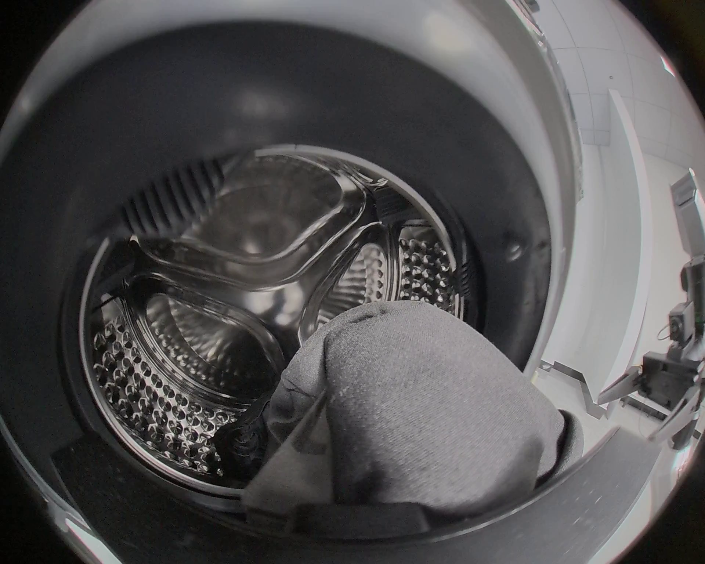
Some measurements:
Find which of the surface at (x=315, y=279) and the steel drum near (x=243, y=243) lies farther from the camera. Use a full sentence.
Of the surface at (x=315, y=279) and the steel drum near (x=243, y=243), the more distant from the viewpoint is the surface at (x=315, y=279).
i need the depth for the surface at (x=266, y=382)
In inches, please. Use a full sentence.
The surface at (x=266, y=382) appears at a camera distance of 12.7 in.
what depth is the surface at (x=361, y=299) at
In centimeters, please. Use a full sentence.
The surface at (x=361, y=299) is at a depth of 40.0 cm.
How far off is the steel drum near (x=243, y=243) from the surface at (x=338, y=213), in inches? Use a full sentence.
distance from the surface at (x=338, y=213) to the steel drum near (x=243, y=243) is roughly 6.6 in
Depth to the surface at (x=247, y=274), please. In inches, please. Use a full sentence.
The surface at (x=247, y=274) lies at roughly 10.4 in from the camera.
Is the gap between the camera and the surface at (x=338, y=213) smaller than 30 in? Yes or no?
yes
